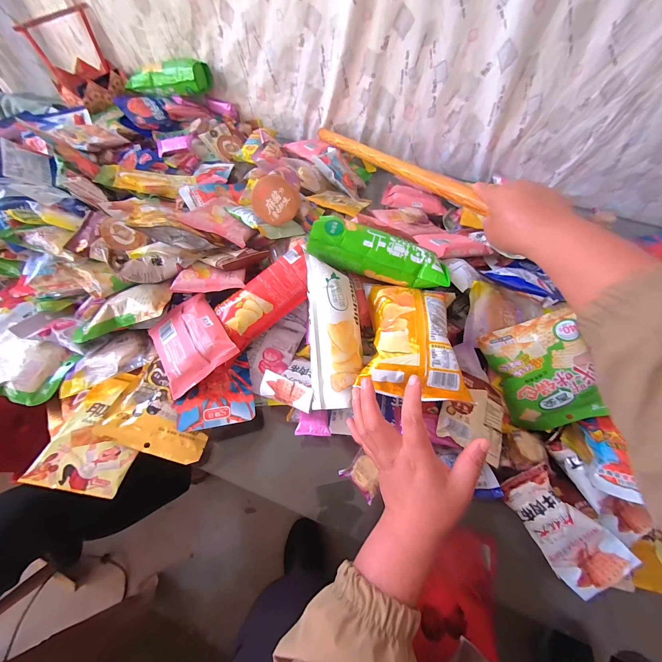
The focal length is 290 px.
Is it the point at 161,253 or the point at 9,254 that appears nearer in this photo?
the point at 161,253

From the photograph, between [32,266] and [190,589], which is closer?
[32,266]

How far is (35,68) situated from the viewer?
0.830m

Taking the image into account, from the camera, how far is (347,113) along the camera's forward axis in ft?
2.317

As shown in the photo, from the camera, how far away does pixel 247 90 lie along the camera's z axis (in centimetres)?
73.8

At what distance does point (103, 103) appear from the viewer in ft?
2.465

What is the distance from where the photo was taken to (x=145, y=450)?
1.248 feet

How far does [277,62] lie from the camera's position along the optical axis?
2.198 feet

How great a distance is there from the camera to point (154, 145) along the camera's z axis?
2.437 ft

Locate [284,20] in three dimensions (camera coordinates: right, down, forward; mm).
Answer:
(-95, -642, 600)

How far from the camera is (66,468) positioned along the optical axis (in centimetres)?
35.1

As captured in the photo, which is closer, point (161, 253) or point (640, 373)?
point (640, 373)

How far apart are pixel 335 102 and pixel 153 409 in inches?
30.00

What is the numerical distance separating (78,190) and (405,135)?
2.219 feet

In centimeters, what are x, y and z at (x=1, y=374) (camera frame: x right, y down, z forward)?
(-47.4, 6.3, 41.8)

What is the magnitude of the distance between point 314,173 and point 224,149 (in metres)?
0.269

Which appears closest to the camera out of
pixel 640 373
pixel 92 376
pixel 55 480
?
pixel 640 373

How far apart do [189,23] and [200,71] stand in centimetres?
8.0

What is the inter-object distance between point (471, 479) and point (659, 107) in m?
0.743

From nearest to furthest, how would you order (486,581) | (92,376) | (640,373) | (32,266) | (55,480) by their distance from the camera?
(640,373) < (55,480) < (92,376) < (32,266) < (486,581)

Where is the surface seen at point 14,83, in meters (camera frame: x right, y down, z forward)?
(-0.882, -0.689, 0.809)

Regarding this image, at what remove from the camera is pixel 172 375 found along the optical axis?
395mm

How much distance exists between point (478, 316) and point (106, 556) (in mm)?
1005
